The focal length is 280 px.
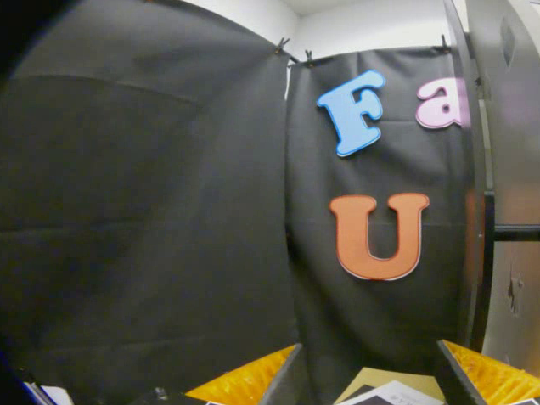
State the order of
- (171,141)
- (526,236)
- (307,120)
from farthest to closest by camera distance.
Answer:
(307,120)
(171,141)
(526,236)

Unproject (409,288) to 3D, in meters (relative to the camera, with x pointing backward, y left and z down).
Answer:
(-0.746, -0.436, 0.318)

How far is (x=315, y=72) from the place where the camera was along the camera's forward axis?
3.225ft

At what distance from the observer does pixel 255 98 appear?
0.848 meters

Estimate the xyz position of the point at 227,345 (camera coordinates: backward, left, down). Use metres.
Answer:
(-0.697, 0.162, 0.457)

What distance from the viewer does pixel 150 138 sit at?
0.621 metres

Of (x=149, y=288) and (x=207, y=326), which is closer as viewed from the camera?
(x=149, y=288)

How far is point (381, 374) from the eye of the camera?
0.684m

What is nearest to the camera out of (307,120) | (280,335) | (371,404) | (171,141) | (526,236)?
(526,236)

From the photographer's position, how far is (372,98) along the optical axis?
84.7 centimetres

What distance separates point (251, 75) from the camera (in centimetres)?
83.3

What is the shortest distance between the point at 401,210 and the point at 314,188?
1.014 feet

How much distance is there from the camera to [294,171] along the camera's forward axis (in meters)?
0.968

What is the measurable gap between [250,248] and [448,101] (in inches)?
32.75

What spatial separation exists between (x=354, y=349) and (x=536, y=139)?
102.6 centimetres

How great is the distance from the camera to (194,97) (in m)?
0.698

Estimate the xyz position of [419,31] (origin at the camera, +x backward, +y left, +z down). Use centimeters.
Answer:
(-79.5, -50.3, -83.7)

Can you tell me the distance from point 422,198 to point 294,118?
1.870 feet

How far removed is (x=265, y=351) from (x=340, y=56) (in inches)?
49.66

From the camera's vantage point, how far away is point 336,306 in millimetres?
886

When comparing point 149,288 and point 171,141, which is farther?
point 171,141

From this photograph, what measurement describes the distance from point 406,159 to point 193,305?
2.626 ft

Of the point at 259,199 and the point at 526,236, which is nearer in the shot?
the point at 526,236
